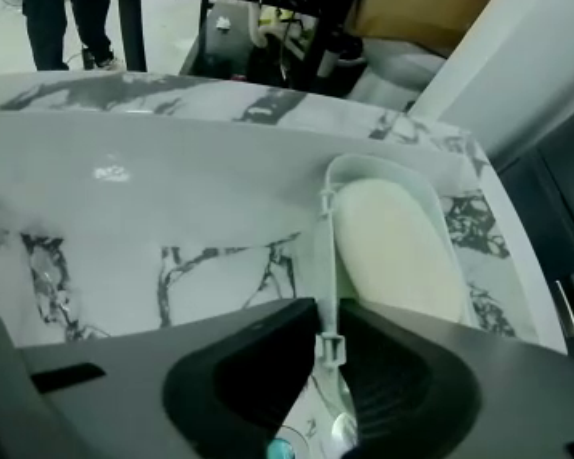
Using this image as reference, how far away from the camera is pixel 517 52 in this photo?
235 mm

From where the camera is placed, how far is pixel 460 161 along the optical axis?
0.127m

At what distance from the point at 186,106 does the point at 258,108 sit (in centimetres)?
3.1

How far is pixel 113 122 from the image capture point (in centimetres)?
8.8

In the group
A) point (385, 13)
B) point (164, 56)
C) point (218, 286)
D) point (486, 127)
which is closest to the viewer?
point (218, 286)

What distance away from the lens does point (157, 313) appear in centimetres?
21.1

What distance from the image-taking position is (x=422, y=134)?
12.2 centimetres

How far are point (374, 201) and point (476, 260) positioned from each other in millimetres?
80

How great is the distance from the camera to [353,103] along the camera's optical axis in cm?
11.8

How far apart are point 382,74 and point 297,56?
0.449m

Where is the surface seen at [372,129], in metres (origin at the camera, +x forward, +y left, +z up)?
(0.113, -0.044, 0.052)

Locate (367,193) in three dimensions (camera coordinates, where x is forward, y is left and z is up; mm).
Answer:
(122, -43, 18)

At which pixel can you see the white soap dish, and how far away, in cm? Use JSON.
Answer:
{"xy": [385, 238], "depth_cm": 11.4}

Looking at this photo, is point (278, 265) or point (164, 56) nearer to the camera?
point (278, 265)

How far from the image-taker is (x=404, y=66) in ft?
1.817

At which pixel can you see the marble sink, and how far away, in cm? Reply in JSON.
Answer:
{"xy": [125, 188], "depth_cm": 13.6}

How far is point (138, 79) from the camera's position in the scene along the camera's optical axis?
0.093 meters

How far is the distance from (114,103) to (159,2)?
256.5cm
